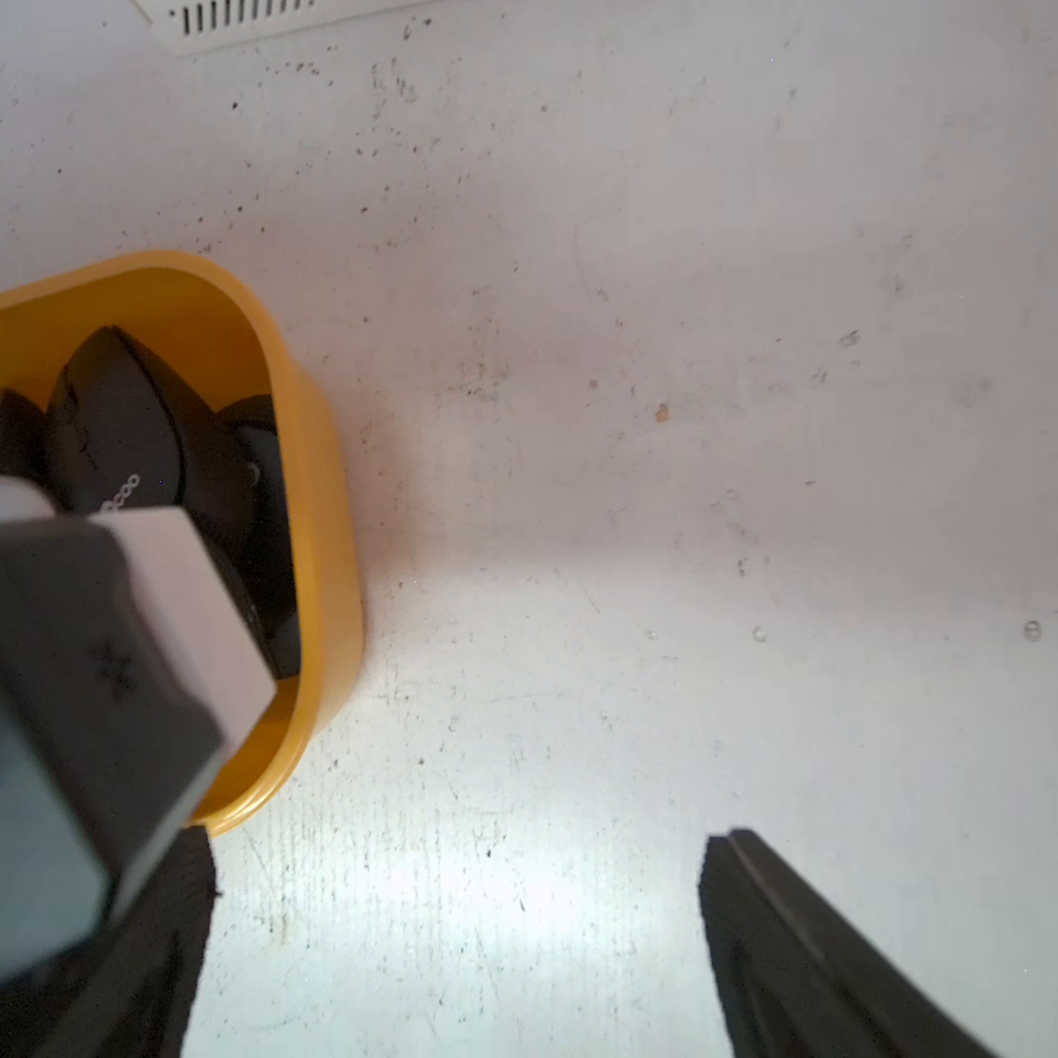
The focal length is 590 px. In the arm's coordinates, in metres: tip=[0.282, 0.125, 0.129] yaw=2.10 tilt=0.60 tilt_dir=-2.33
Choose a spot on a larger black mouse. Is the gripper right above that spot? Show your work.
Larger black mouse: at (141, 446)
Where the gripper would land: (538, 716)
Gap right in the image ≈ -0.118 m
Gap up in the image ≈ 0.083 m
Image right, in the arm's axes = (cos(yaw), sin(yaw)) = (cos(2.10), sin(2.10)) = (-0.505, 0.863)
Image up, in the arm's axes = (-sin(yaw), cos(yaw)) = (-0.863, -0.505)
Move = gap right * image right + gap up * image up = -0.118 * (-0.505, 0.863) + 0.083 * (-0.863, -0.505) = (-0.012, -0.144) m
Goal = tip + move = (0.282, 0.125) + (-0.012, -0.144) = (0.270, -0.019) m
Distance to move = sqrt((-0.012)^2 + (-0.144)^2) = 0.144 m
Lined up (within 0.02 m)? 0.144 >= 0.02, so no
